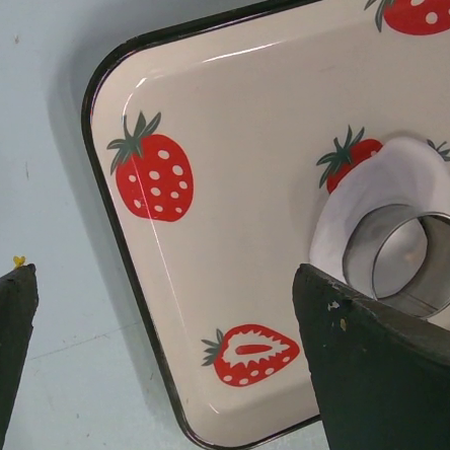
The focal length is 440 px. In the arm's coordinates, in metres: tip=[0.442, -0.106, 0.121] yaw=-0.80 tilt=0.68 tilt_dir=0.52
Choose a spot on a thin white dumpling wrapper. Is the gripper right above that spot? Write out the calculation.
Thin white dumpling wrapper: at (402, 177)
Where the gripper would land: (129, 216)
Offset right in the image: about 0.177 m
Offset up in the image: about 0.017 m
Image right, in the arm's axes = (cos(yaw), sin(yaw)) = (cos(-0.80), sin(-0.80)) = (0.697, -0.717)
Image up, in the arm's axes = (-sin(yaw), cos(yaw)) = (0.717, 0.697)
Move = offset right * image right + offset up * image up = 0.177 * (0.697, -0.717) + 0.017 * (0.717, 0.697) = (0.136, -0.115) m
Goal = tip + move = (0.442, -0.106) + (0.136, -0.115) = (0.578, -0.221) m
Distance to move = sqrt(0.136^2 + (-0.115)^2) = 0.178 m
Lined up (within 0.02 m)? 0.178 >= 0.02, so no
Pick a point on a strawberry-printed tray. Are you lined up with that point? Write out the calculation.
Strawberry-printed tray: at (246, 101)
Where the gripper would land: (129, 216)
Offset right in the image: about 0.068 m
Offset up in the image: about 0.065 m
Image right, in the arm's axes = (cos(yaw), sin(yaw)) = (cos(-0.80), sin(-0.80)) = (0.697, -0.717)
Image up, in the arm's axes = (-sin(yaw), cos(yaw)) = (0.717, 0.697)
Move = offset right * image right + offset up * image up = 0.068 * (0.697, -0.717) + 0.065 * (0.717, 0.697) = (0.094, -0.003) m
Goal = tip + move = (0.442, -0.106) + (0.094, -0.003) = (0.536, -0.109) m
Distance to move = sqrt(0.094^2 + (-0.003)^2) = 0.094 m
Lined up (within 0.02 m)? 0.094 >= 0.02, so no
